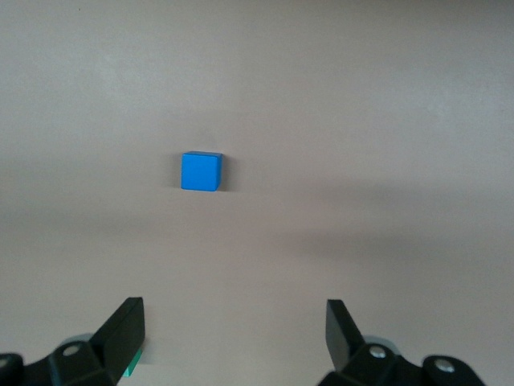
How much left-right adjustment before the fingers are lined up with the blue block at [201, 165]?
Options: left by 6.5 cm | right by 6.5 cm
left by 6.5 cm
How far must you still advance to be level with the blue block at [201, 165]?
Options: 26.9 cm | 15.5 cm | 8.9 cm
26.9 cm
